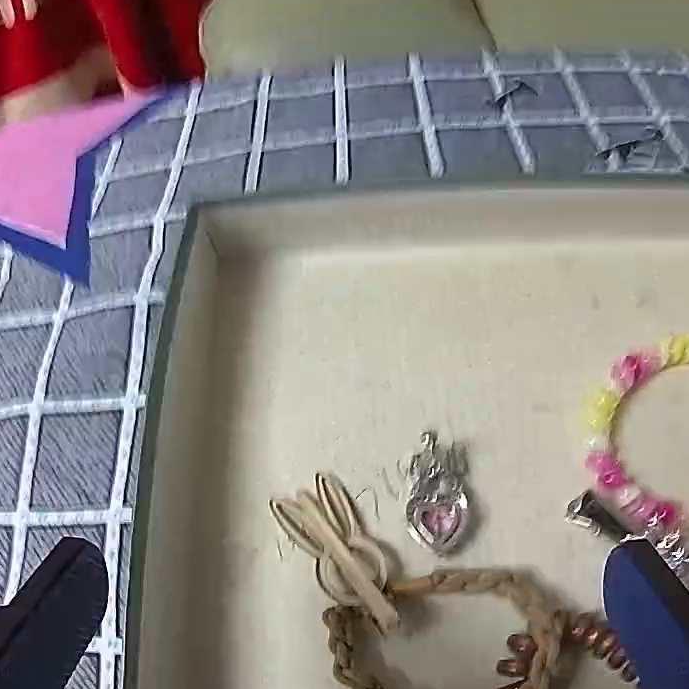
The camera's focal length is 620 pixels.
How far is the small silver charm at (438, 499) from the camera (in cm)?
18.3
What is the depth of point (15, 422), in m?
0.21
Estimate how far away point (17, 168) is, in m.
0.29
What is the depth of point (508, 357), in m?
0.20
